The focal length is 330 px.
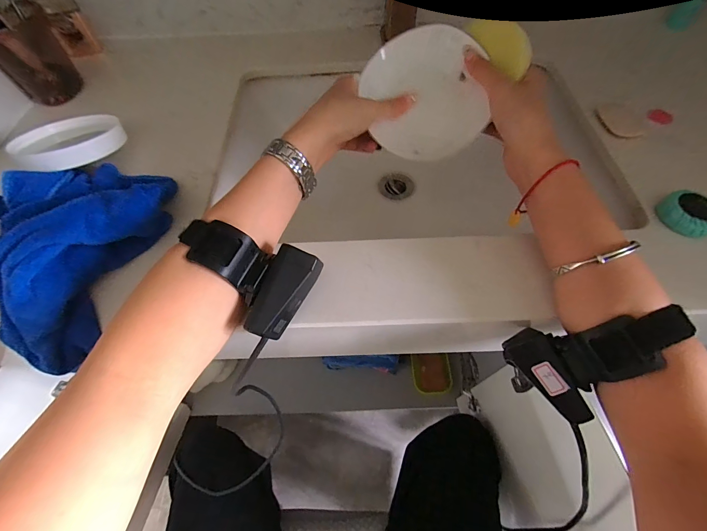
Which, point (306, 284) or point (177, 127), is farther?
point (177, 127)

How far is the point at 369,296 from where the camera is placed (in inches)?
11.14

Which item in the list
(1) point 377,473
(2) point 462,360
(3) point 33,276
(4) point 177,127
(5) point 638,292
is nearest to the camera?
(5) point 638,292

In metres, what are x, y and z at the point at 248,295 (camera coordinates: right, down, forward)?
(-0.077, 0.022, 0.243)

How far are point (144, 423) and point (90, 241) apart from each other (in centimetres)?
16.3

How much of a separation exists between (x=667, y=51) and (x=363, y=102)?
0.466 metres

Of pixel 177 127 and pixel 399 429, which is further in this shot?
pixel 399 429

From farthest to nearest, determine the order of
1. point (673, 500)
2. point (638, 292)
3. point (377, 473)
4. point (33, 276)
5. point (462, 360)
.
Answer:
point (377, 473)
point (462, 360)
point (33, 276)
point (638, 292)
point (673, 500)

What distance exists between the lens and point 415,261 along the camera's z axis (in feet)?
0.949

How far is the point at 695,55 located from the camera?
17.31 inches

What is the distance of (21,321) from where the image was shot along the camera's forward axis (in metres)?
0.256

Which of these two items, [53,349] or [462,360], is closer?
[53,349]

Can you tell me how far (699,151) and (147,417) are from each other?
55.5cm

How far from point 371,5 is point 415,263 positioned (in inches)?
17.10

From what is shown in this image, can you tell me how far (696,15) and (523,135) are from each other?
49.1 centimetres

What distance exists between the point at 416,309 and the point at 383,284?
3.5 centimetres

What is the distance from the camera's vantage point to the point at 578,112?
0.396 meters

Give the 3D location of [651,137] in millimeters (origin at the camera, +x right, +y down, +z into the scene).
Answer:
(328, -140, 365)

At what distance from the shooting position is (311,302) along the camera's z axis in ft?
0.917

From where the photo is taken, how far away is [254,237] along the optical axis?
0.821 ft

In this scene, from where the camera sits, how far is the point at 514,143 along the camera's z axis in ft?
0.898

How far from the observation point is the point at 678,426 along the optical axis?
0.194 metres

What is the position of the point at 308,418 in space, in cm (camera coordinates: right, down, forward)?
(-13.6, 46.5, 100.7)
